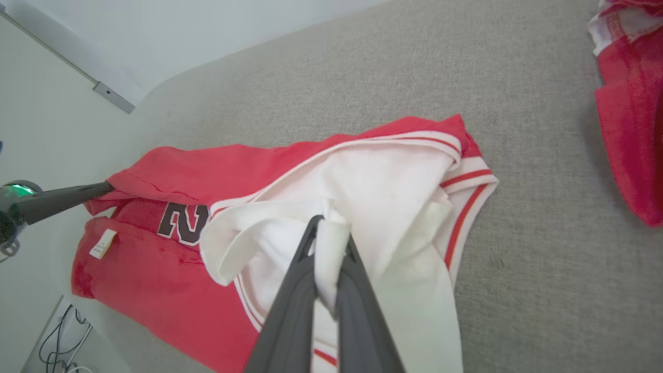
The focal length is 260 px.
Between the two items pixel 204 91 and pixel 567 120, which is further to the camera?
pixel 204 91

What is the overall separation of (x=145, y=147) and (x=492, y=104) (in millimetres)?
444

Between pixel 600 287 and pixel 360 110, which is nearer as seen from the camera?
pixel 600 287

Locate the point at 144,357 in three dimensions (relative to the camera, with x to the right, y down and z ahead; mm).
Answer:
(-163, 146, 213)

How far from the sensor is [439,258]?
12.7 centimetres

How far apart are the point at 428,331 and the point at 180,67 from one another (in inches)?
46.78

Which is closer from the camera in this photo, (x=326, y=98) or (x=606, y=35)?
(x=606, y=35)

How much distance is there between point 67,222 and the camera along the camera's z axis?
0.44 metres

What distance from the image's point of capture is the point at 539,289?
0.376 feet

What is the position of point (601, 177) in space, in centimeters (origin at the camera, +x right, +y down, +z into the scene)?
(13.5, -0.6, 12.1)

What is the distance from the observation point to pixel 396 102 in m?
0.20

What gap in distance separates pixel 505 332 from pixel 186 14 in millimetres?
989

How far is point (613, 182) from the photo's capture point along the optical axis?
11.8 centimetres

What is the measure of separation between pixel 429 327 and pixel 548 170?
0.10 metres

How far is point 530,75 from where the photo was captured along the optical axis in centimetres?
16.2

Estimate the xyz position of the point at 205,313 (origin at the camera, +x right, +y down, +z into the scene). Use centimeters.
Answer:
(-9.0, 8.9, 17.9)

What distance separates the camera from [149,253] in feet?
0.78

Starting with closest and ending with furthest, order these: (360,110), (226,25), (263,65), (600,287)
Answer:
(600,287)
(360,110)
(263,65)
(226,25)

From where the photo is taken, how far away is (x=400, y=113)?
0.19 meters

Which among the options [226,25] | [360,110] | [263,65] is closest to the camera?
[360,110]

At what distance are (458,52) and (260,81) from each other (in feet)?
0.73

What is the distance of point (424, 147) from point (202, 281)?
0.607 ft

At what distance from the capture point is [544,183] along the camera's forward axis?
0.13m
